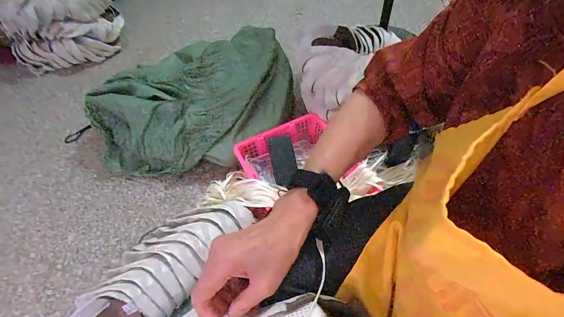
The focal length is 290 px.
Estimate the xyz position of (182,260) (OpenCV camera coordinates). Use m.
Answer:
(-0.236, 0.242, 0.701)

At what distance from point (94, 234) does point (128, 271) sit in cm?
30.8

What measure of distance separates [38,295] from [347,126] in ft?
3.123

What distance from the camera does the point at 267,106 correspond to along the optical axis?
0.947m

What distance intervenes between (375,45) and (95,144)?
3.470 ft

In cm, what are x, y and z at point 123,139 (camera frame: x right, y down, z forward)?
(-55.6, -6.6, 103.0)

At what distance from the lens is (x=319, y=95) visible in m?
0.933

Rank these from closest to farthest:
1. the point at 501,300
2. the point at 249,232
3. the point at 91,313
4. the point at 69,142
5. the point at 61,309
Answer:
the point at 501,300 → the point at 249,232 → the point at 91,313 → the point at 61,309 → the point at 69,142

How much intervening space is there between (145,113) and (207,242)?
1.615ft

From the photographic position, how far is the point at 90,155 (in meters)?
1.090

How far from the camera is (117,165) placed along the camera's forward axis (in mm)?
1040

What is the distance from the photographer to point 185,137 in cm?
90.7

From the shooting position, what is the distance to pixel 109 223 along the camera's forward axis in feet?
3.061

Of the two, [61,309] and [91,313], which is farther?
[61,309]

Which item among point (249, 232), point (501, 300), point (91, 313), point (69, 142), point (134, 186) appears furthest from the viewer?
point (69, 142)

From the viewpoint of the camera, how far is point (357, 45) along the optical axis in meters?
0.936

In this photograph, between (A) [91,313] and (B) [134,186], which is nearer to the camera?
(A) [91,313]

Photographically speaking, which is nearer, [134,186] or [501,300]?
[501,300]

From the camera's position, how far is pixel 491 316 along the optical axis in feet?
0.702

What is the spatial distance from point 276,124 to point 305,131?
0.096 meters

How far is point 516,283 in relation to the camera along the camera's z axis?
196 mm

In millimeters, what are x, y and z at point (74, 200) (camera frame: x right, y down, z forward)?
(-693, 140, 987)

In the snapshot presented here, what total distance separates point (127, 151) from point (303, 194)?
0.896 meters
